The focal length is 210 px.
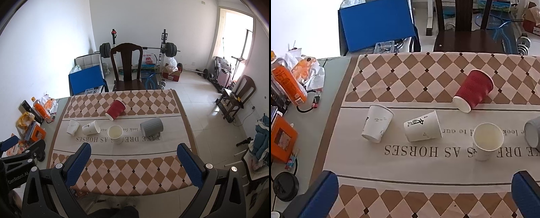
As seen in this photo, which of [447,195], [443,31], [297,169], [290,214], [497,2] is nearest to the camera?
[290,214]

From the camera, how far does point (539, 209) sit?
0.073m

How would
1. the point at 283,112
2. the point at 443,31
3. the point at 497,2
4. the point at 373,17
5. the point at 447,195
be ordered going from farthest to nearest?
the point at 497,2 > the point at 443,31 > the point at 373,17 > the point at 283,112 > the point at 447,195

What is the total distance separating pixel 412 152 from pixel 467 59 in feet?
1.320

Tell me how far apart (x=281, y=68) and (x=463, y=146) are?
1.950 feet

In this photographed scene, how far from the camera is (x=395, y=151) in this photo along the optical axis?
564mm

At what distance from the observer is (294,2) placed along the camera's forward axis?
0.757 m

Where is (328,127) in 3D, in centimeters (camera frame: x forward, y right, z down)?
(64.2, -24.5, 5.7)

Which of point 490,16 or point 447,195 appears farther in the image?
point 490,16

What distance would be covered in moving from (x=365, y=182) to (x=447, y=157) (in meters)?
0.227

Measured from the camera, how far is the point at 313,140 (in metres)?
0.622

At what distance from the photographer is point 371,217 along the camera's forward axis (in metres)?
0.468

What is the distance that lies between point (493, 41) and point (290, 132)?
4.220 ft

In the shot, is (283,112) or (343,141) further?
(283,112)

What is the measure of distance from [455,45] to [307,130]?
3.381 ft

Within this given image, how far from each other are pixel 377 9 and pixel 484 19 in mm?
734

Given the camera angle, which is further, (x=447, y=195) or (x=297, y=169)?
(x=297, y=169)

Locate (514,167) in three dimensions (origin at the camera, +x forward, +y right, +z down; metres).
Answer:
(0.484, 0.283, 0.156)

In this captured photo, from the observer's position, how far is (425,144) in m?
0.565

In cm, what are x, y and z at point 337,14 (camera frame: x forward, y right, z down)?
(117.2, -43.3, -58.7)

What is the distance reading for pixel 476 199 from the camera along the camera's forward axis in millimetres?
457

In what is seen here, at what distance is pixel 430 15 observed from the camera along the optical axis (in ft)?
7.113

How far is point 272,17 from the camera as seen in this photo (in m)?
0.648
